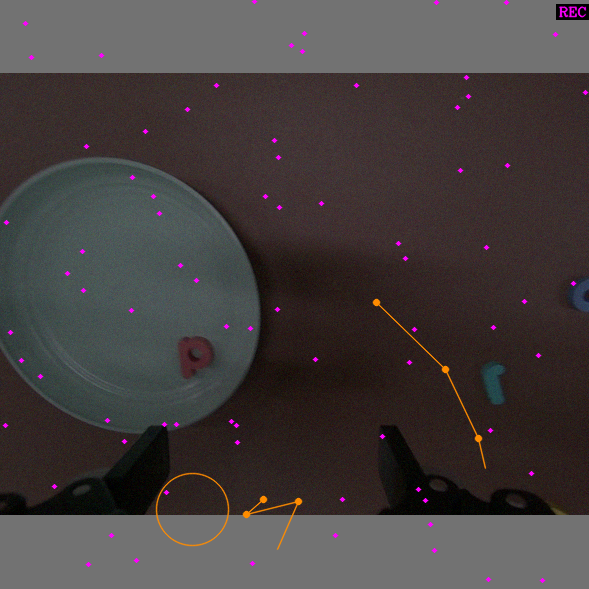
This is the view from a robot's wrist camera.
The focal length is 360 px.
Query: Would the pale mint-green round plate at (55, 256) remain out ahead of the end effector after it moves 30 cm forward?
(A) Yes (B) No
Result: B
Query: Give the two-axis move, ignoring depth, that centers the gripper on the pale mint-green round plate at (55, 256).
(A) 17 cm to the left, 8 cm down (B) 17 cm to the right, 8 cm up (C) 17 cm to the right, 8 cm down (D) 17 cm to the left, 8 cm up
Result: D
